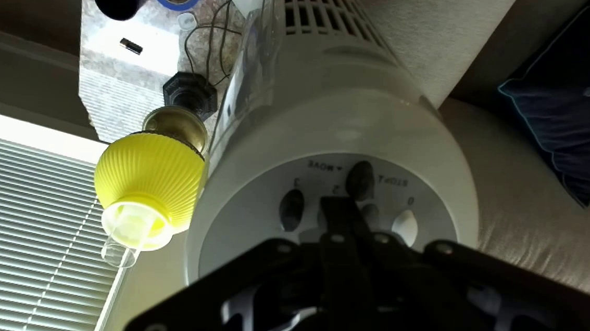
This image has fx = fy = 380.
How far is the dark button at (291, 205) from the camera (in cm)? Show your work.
True size ≈ 1.7 cm
Endpoints: (291, 190), (291, 230)
Size in the image = 230 - 190 = 40 px
Distance from the camera = focal length × true size / size in the image = 380 × 1.7 / 40 = 16.1 cm
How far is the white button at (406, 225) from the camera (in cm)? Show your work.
True size ≈ 1.1 cm
Endpoints: (397, 216), (416, 235)
Size in the image = √((416 - 397)² + (235 - 216)²) = 27 px
Distance from the camera = focal length × true size / size in the image = 380 × 1.1 / 27 = 15.5 cm
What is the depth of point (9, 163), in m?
1.02
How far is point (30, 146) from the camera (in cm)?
108.4
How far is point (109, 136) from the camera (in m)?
1.02
